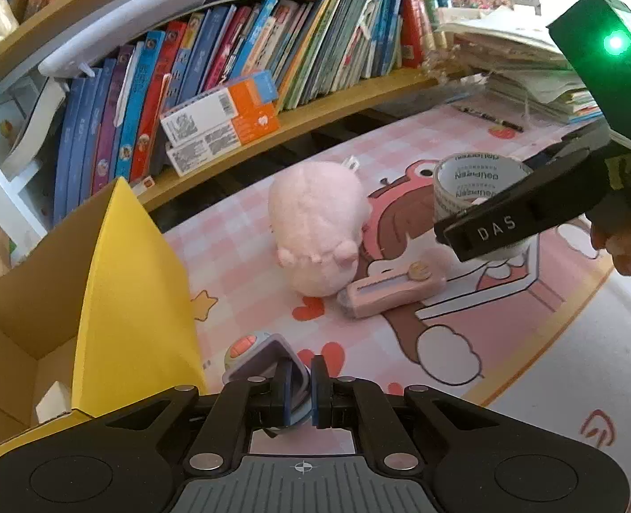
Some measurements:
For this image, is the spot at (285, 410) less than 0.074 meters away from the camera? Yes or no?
No

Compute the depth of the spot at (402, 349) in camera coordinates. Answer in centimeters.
19.5 centimeters

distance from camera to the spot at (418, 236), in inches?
10.3 inches

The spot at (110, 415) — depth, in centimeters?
6.8 centimeters

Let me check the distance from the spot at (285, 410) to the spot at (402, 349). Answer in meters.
0.120 meters

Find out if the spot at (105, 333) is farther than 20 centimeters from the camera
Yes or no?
No

